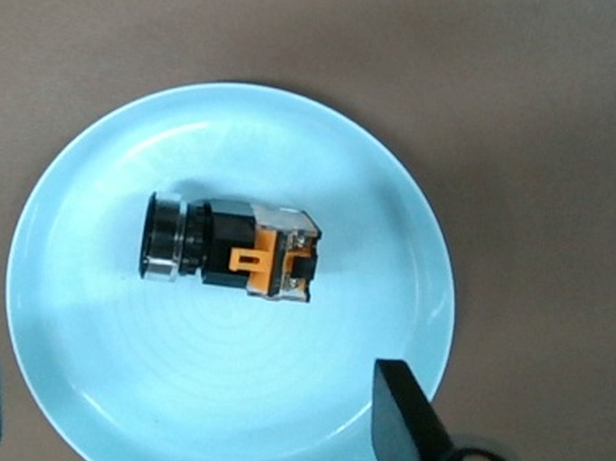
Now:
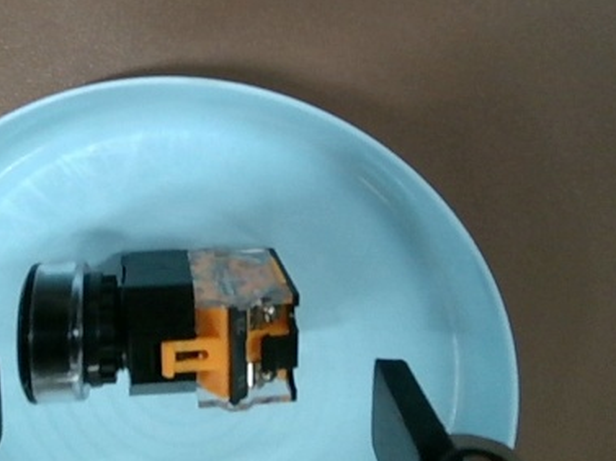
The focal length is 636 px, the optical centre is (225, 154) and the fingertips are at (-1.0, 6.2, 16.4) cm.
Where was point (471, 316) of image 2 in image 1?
[428, 264]
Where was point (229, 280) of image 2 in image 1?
[277, 218]
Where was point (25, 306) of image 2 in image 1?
[150, 214]
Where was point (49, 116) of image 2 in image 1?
[174, 101]
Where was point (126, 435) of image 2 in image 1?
[191, 317]
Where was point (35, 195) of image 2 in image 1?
[153, 152]
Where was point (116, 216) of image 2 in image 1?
[204, 174]
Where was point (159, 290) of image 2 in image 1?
[233, 217]
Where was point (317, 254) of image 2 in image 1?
[333, 217]
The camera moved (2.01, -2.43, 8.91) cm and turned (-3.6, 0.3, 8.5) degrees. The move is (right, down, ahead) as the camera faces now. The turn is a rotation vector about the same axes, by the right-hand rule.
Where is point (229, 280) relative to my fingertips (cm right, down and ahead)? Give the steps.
Same point in image 1: (277, 218)
Lens distortion: small
Without the rotation = (277, 218) rotated by (3.6, -0.3, -8.5) degrees = (279, 170)
Shift in y = 170 - 280 = -110 px
Pixels from centre = 170 - 154 = 16 px
Depth = (focal length * move down - pixels from centre * move ahead) / shift = (636 * (-2.43) - 16 * 8.91) / (-110) = (-1545.48 - 142.56) / (-110) = -1688.04 / (-110) = 15.3 cm
Right of the camera = (x - centre x) * depth / focal length = (229 - 225) * 15.3 / 636 = 0.1 cm
Down from the camera = (y - centre y) * depth / focal length = (280 - 154) * 15.3 / 636 = 3.0 cm
Offset = (right, down, depth) - fingertips = (0.1, 3.0, 15.3) - (-1.0, 6.2, 16.4) = (1.1, -3.2, -1.1) cm
Between the fingers? no
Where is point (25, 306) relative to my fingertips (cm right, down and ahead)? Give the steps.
Same point in image 1: (150, 214)
Lens distortion: small
Without the rotation = (150, 214) rotated by (3.6, -0.3, -8.5) degrees = (154, 185)
Shift in x = 154 - 25 = 129 px
Pixels from centre = 154 - 225 = -71 px
Depth = (focal length * move right - pixels from centre * move ahead) / shift = (636 * 2.01 - (-71) * 8.91) / 129 = (1278.36 - (-632.61)) / 129 = 1910.97 / 129 = 14.8 cm
Right of the camera = (x - centre x) * depth / focal length = (25 - 225) * 14.8 / 636 = -4.7 cm
Down from the camera = (y - centre y) * depth / focal length = (306 - 154) * 14.8 / 636 = 3.5 cm
Offset = (right, down, depth) - fingertips = (-4.7, 3.5, 14.8) - (-1.0, 6.2, 16.4) = (-3.7, -2.7, -1.6) cm
Between the fingers? no
